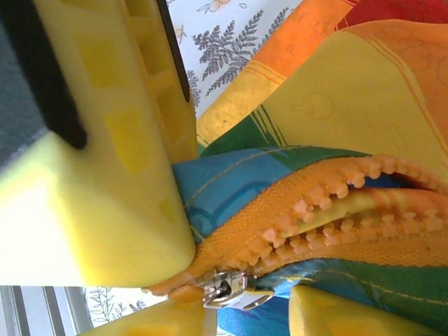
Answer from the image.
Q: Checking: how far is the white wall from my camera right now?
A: Not in view
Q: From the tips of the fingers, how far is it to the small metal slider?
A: 3 cm
